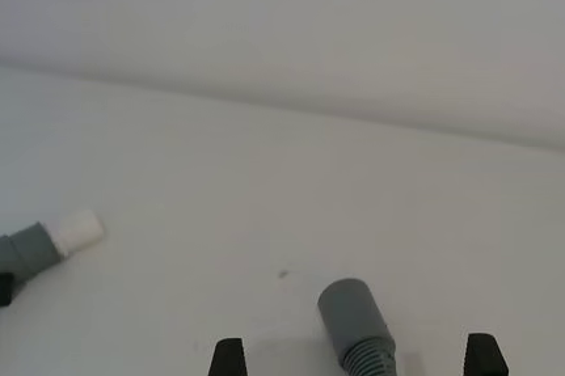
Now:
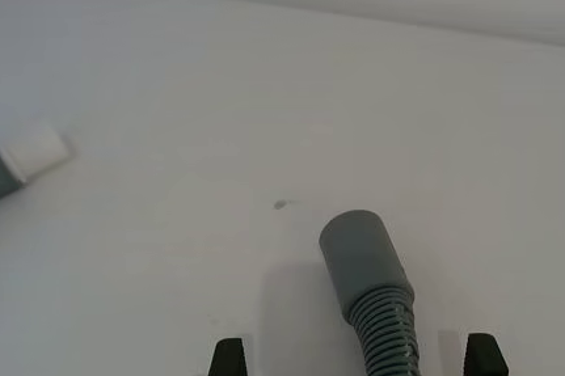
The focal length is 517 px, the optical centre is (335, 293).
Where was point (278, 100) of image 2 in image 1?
[279, 190]
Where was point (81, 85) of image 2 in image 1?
[112, 175]
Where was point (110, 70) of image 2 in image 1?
[136, 162]
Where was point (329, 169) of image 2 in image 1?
[322, 249]
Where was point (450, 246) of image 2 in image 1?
[421, 313]
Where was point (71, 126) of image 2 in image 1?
[103, 209]
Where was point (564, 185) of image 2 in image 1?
[513, 263]
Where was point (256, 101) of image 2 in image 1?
[260, 191]
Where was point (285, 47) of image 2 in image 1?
[284, 146]
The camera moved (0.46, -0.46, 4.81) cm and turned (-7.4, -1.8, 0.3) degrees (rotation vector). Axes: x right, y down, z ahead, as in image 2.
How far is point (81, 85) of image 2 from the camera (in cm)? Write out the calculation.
Same point in image 1: (112, 175)
Lens distortion: small
With the camera's turn undone = (112, 175) rotated by (7.4, 1.8, -0.3) degrees = (122, 105)
Parallax in x = 122 − 81 = 41 px
Pixels from centre = 122 − 335 = -213 px
Depth = (focal length × move right − pixels from centre × move ahead) / parallax = (517 × 0.46 − (-213) × 4.81) / 41 = (237.82 − (-1024.53)) / 41 = 1262.35 / 41 = 30.8 cm
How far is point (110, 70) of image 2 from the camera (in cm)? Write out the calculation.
Same point in image 1: (136, 162)
Lens distortion: small
With the camera's turn undone = (136, 162) rotated by (7.4, 1.8, -0.3) degrees = (146, 91)
Parallax in x = 146 − 110 = 36 px
Pixels from centre = 146 − 335 = -189 px
Depth = (focal length × move right − pixels from centre × move ahead) / parallax = (517 × 0.46 − (-189) × 4.81) / 36 = (237.82 − (-909.09)) / 36 = 1146.91 / 36 = 31.9 cm
